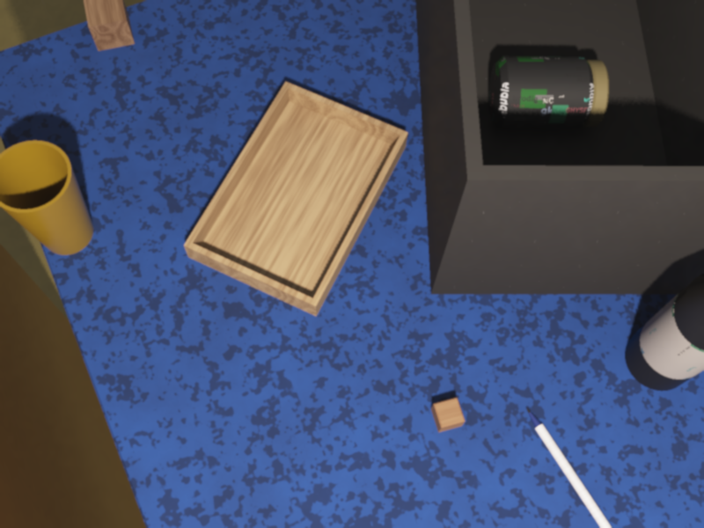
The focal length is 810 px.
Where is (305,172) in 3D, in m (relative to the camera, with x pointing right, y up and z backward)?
(-0.046, 0.091, -0.811)

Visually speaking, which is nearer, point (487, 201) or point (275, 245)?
point (487, 201)

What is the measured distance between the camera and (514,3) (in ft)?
2.96

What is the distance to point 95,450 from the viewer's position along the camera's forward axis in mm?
1224

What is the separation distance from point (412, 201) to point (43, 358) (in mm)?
629

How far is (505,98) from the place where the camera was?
78.1 cm

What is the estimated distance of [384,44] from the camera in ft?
2.89

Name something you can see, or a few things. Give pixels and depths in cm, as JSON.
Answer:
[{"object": "block", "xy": [108, 23], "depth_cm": 83.4}, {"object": "cup", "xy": [37, 186], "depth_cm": 74.1}, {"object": "tray", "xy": [297, 197], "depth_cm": 80.0}, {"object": "cube", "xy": [447, 414], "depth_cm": 69.8}]

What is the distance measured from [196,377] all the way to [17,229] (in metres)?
1.09

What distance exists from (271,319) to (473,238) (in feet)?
0.69

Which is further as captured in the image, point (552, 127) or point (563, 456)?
point (552, 127)

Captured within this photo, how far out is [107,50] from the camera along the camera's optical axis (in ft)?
2.85

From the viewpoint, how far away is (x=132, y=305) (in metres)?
0.75

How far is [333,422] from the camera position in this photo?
2.346 feet

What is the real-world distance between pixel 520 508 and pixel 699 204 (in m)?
0.29

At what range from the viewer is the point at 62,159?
700mm

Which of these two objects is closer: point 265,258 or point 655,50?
point 265,258

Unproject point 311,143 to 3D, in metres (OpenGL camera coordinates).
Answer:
(-0.041, 0.123, -0.825)
